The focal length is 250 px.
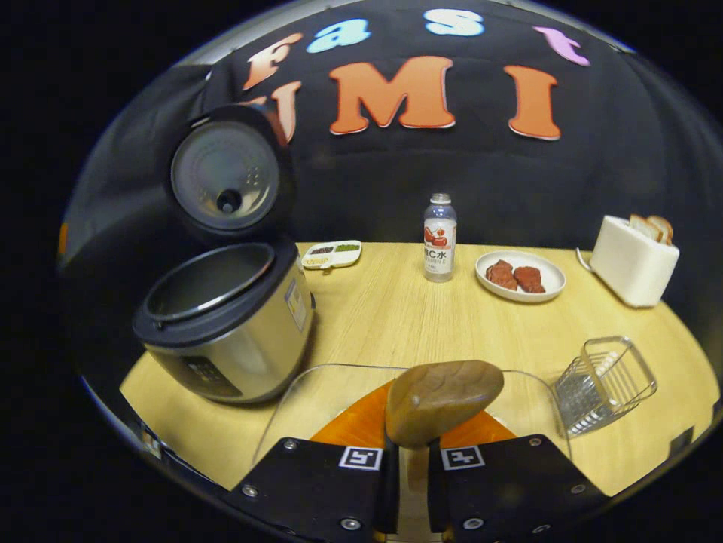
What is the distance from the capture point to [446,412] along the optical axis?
0.214 feet

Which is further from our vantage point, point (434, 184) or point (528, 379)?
point (434, 184)

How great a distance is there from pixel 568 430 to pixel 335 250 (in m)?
0.661

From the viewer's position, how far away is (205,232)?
33.9cm

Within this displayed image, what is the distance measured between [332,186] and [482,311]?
0.586 m

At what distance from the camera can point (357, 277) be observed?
538 mm

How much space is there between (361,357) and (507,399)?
20.1cm

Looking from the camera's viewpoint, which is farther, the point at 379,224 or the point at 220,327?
the point at 379,224

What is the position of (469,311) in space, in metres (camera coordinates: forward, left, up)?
(0.369, -0.178, -0.077)

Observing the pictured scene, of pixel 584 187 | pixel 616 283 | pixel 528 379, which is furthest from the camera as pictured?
pixel 584 187

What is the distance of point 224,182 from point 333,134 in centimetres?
45.5

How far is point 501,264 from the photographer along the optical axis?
0.462m

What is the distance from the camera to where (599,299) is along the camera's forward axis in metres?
0.303

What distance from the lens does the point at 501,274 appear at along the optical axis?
427 millimetres

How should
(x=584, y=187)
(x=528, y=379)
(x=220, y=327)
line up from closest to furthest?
(x=220, y=327) < (x=528, y=379) < (x=584, y=187)

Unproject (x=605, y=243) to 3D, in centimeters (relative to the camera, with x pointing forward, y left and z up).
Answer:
(33.7, -54.6, 7.9)

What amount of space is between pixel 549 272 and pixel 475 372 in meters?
0.493

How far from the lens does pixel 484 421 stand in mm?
80

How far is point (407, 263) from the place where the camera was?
572 mm

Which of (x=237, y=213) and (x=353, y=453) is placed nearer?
(x=353, y=453)

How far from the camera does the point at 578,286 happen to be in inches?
14.18

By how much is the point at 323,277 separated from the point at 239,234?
0.837 ft

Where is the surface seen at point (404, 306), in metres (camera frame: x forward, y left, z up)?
(0.414, -0.075, -0.070)
